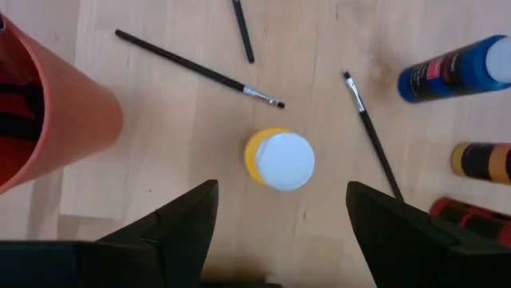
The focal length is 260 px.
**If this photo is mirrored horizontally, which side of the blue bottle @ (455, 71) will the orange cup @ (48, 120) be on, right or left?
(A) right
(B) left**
A

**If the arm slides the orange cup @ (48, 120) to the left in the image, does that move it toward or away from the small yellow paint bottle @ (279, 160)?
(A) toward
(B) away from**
B

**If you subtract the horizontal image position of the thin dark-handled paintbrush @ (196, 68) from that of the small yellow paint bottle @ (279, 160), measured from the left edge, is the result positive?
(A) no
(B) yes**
B

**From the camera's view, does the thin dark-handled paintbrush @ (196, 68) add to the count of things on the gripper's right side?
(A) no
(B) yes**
A

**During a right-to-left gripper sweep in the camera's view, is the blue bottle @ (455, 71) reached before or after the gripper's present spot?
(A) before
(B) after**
A

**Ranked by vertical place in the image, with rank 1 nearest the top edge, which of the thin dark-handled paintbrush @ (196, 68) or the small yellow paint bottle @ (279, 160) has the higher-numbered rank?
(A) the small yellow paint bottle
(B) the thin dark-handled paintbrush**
A

